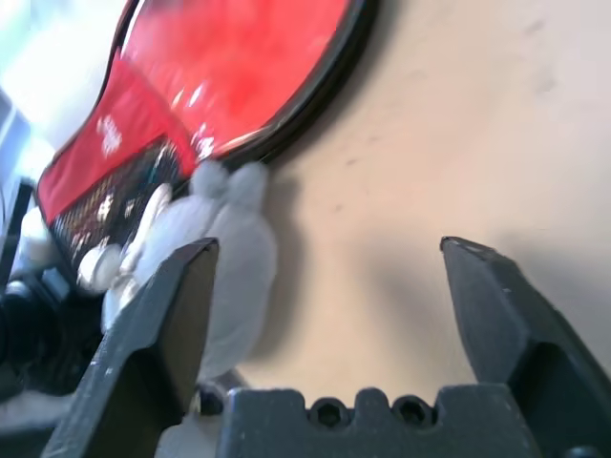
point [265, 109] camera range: 191 mm.
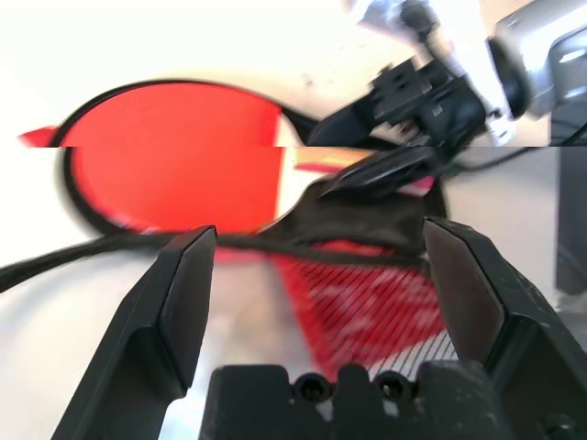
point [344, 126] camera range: 287 mm.
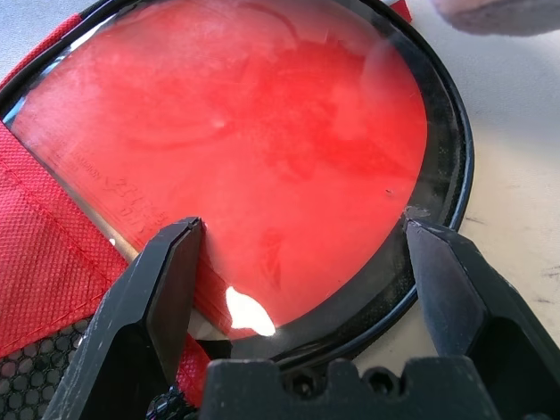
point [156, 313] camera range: 75 mm.
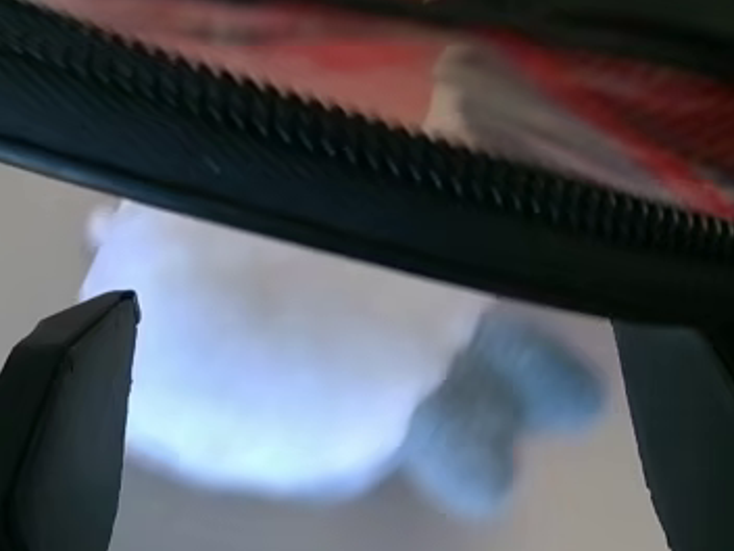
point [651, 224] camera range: 83 mm.
